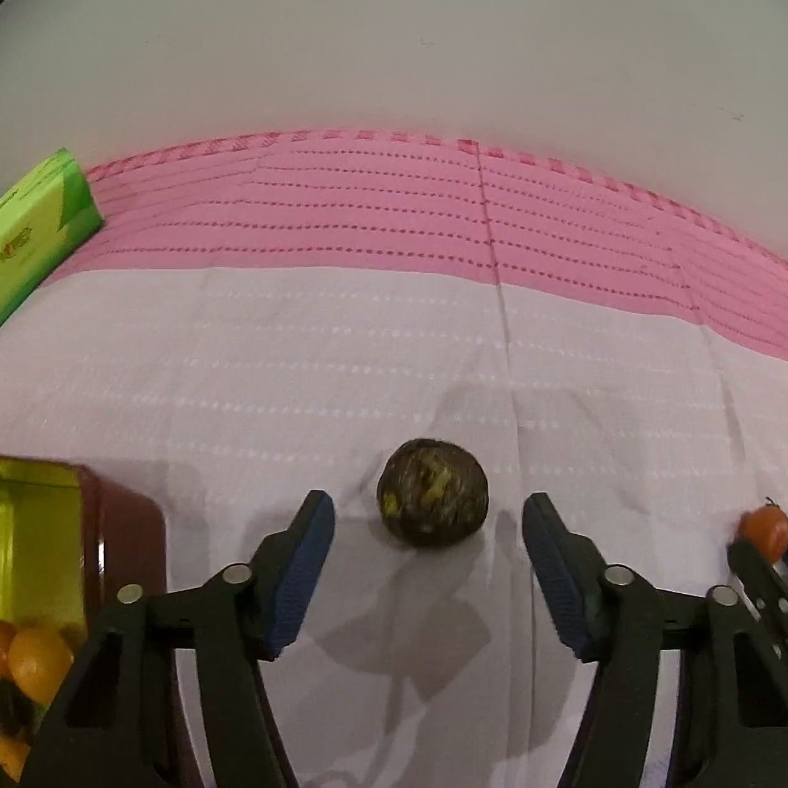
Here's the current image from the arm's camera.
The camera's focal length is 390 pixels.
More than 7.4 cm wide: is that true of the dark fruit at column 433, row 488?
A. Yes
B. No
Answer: B
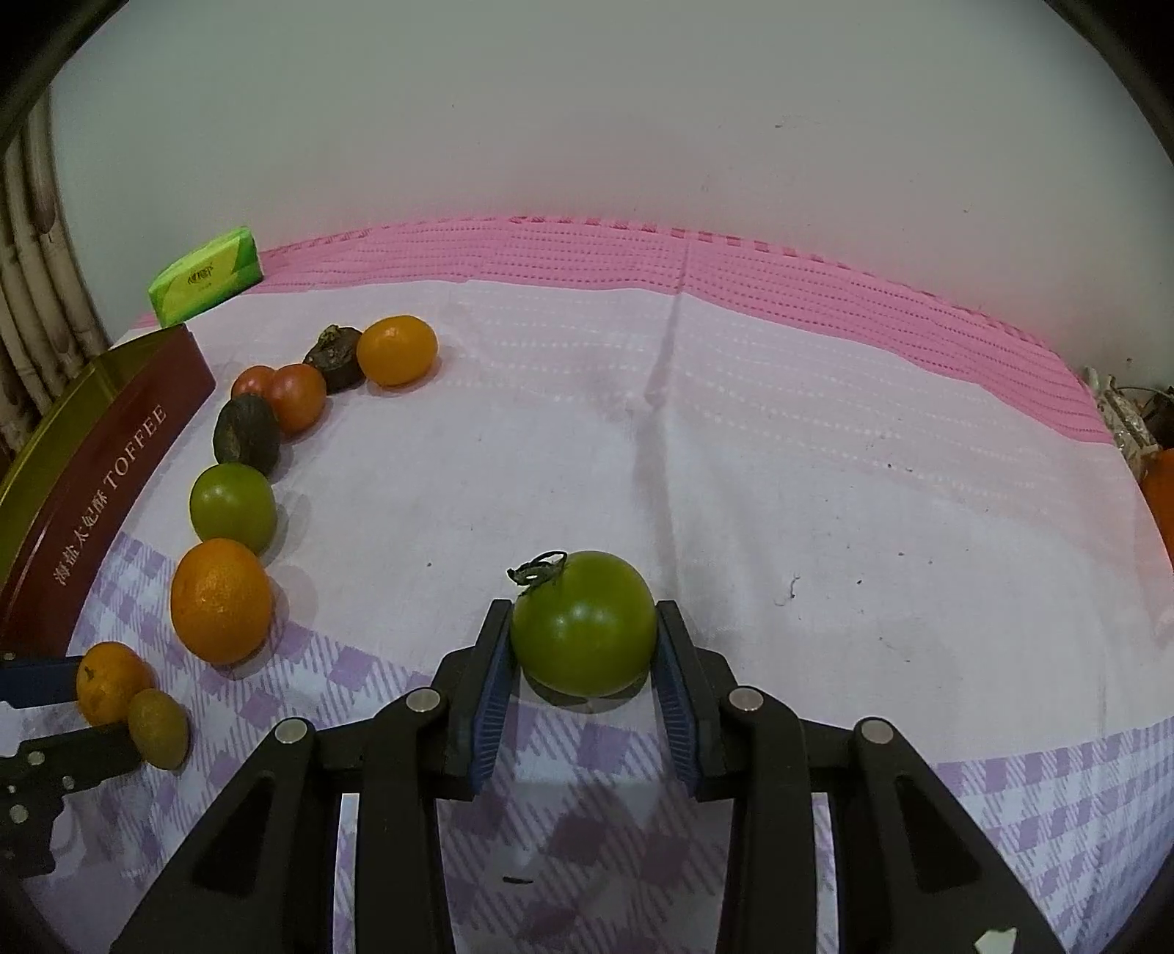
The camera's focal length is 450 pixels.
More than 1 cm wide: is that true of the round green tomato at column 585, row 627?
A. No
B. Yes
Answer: B
